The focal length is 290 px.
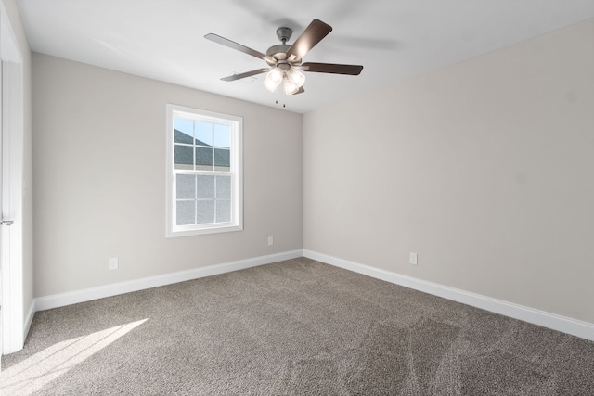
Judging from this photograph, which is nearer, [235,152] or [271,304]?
[271,304]

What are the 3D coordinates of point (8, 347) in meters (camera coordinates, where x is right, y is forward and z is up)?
(-1.99, 2.02, -1.03)

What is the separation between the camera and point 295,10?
2125mm

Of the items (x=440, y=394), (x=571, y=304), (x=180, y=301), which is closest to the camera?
(x=440, y=394)

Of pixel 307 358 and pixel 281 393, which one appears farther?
pixel 307 358

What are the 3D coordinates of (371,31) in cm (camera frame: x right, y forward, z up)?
(62, 242, 137)

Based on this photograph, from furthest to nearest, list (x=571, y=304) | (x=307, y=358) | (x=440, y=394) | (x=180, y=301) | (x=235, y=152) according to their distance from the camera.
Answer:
(x=235, y=152)
(x=180, y=301)
(x=571, y=304)
(x=307, y=358)
(x=440, y=394)

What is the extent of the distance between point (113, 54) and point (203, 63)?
0.82m

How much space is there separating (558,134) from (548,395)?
1920 mm

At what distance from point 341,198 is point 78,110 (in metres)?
3.26

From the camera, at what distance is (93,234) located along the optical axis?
3.04m

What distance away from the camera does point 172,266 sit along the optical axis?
3.57 meters

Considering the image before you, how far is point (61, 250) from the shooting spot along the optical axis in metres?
2.88

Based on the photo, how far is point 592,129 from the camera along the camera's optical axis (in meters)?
2.22

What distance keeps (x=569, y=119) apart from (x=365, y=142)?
6.66ft

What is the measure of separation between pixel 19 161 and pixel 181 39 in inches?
60.8

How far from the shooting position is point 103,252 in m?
3.10

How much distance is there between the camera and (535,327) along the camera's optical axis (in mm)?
2420

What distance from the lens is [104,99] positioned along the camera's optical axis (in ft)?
10.1

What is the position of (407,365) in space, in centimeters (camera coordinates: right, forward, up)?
(72, 189, -108)

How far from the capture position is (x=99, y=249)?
3078 millimetres

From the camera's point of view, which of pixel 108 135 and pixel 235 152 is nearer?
pixel 108 135

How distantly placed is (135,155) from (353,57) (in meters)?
2.56
